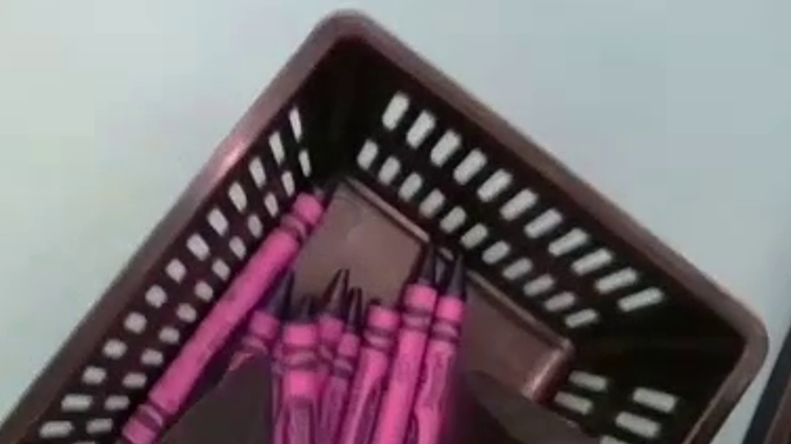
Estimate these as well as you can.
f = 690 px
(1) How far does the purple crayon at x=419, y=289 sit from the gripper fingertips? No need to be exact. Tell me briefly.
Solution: Distance from the claw tips to the purple crayon at x=419, y=289 is estimated at 7cm.
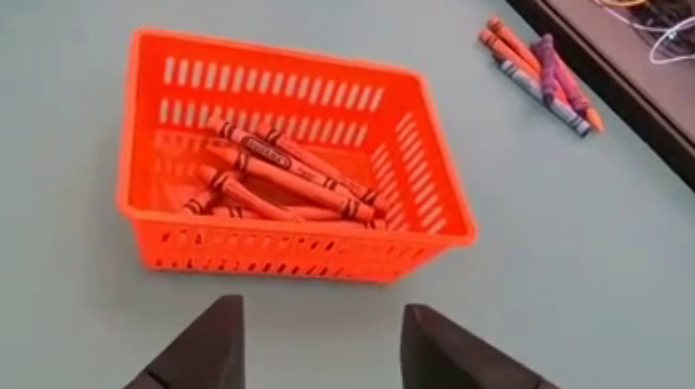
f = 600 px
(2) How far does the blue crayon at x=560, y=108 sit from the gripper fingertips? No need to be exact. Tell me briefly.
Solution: Distance from the claw tips to the blue crayon at x=560, y=108 is estimated at 37cm.
